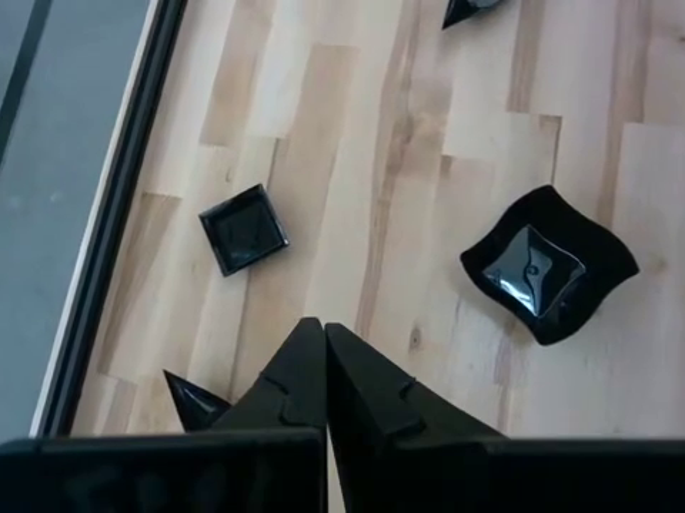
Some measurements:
the square plate aperture needed: 59 mm
the square plate depth estimate: 398 mm
